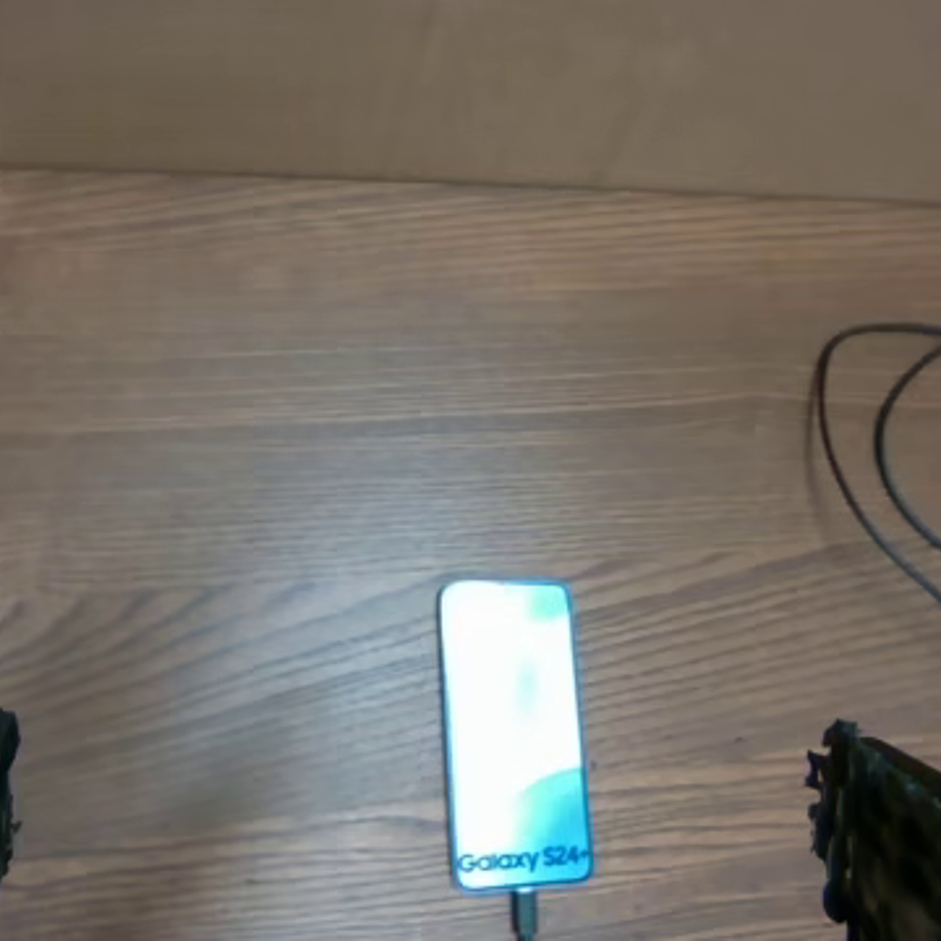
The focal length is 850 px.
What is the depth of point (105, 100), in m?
0.458
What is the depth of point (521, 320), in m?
0.539
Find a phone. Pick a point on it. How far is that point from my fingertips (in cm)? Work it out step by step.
Where the fingertips would meet: at (414, 772), depth: about 9.5 cm
Phone: at (516, 775), depth: about 45.0 cm
Ahead = object depth - fingertip depth = 45.0 - 9.5 = 35.5 cm
Right of the fingertips: about 5.0 cm
Down from the fingertips: about 12.7 cm
Total distance = sqrt(ahead^2 + right^2 + down^2) = sqrt(35.5^2 + 5.0^2 + 12.7^2) = 38.0 cm
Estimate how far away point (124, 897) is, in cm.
40.3
